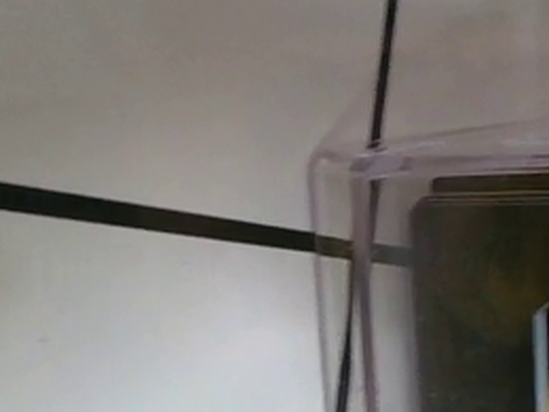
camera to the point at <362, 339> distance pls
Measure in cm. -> 17.5 centimeters
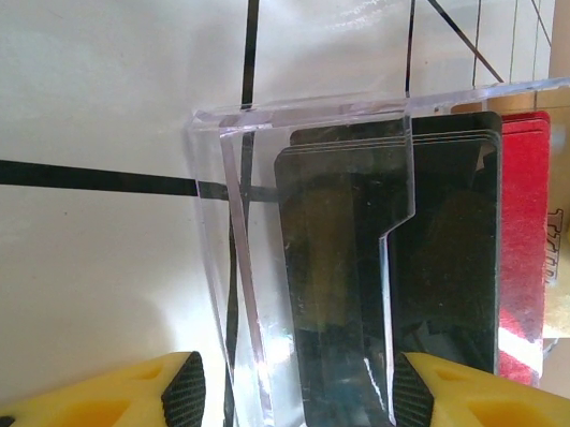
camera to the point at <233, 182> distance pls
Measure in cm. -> 11.0 centimeters
